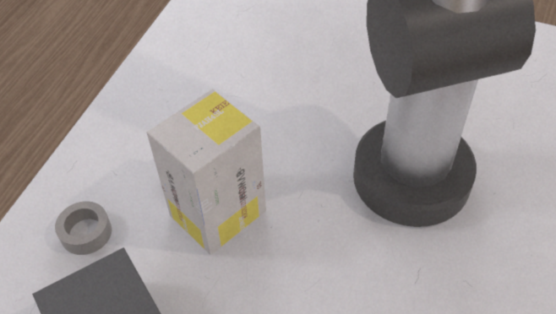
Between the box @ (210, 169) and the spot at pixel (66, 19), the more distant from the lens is the spot at pixel (66, 19).
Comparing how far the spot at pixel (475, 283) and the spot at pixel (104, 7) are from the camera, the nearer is the spot at pixel (475, 283).
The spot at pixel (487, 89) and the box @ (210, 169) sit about 373 millimeters from each other.
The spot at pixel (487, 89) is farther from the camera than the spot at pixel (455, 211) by 119 millimeters.
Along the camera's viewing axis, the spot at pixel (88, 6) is 2275 millimeters out.
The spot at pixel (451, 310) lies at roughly 572 millimeters from the camera.
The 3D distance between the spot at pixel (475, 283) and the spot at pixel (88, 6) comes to 1988 millimeters.
